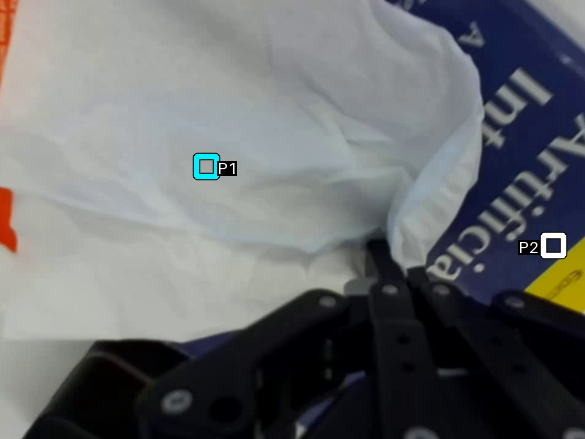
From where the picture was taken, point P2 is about 15.6 cm away.
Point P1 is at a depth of 16.1 cm.
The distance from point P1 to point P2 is 12.7 cm.
